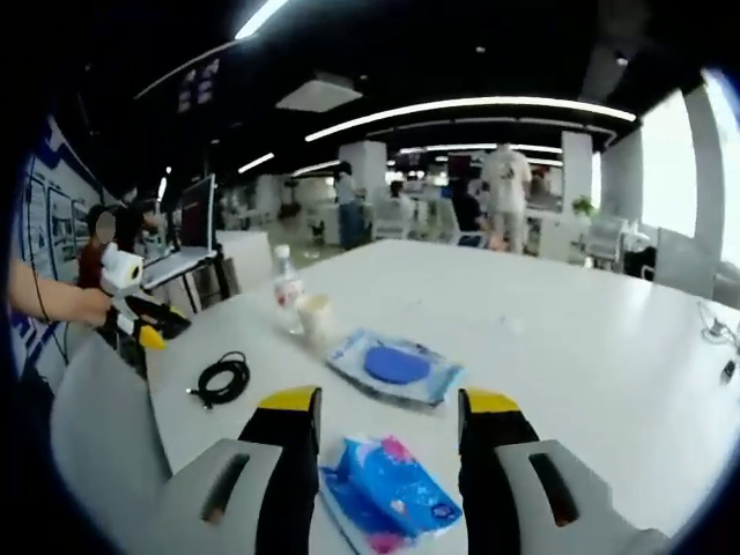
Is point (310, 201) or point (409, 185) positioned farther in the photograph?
point (310, 201)

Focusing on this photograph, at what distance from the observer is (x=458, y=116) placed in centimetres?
425.7

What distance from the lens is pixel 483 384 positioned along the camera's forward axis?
32.3 cm

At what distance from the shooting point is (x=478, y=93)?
9.099ft

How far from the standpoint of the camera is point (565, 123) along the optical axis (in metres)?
3.141

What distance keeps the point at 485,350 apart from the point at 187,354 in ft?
1.998

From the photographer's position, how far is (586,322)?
0.423m

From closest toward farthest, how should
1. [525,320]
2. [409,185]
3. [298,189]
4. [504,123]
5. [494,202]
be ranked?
[525,320] < [494,202] < [409,185] < [504,123] < [298,189]

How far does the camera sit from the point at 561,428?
21.5 centimetres

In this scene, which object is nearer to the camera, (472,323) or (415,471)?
(415,471)

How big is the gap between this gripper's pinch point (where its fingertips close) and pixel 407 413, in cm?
20.0

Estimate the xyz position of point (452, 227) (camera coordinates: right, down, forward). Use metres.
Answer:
(0.685, -0.559, 2.371)

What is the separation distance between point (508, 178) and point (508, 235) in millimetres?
628

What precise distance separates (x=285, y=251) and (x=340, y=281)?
319mm

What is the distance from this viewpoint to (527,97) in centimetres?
237.5

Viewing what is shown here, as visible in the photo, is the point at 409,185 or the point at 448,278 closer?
the point at 448,278

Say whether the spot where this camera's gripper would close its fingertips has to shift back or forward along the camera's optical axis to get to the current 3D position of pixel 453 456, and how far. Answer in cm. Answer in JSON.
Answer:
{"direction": "forward", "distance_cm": 9.2}

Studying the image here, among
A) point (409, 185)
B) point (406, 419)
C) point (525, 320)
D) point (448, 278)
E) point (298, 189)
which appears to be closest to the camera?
point (406, 419)

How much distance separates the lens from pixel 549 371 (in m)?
0.318

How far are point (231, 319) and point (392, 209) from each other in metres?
2.849

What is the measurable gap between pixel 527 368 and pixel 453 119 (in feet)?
18.670

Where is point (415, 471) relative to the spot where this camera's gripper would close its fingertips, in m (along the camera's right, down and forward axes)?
(0.021, 0.142, 0.071)

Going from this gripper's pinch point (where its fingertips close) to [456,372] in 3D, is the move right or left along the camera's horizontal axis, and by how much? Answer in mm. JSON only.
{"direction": "right", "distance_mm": 92}

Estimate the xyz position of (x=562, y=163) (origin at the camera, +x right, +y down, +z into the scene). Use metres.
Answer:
(3.830, -2.567, 3.790)

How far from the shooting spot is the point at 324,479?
0.190 meters

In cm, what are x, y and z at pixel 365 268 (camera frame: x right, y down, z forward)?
(-6.5, -4.8, 85.2)

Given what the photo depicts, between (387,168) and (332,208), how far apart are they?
2296 mm
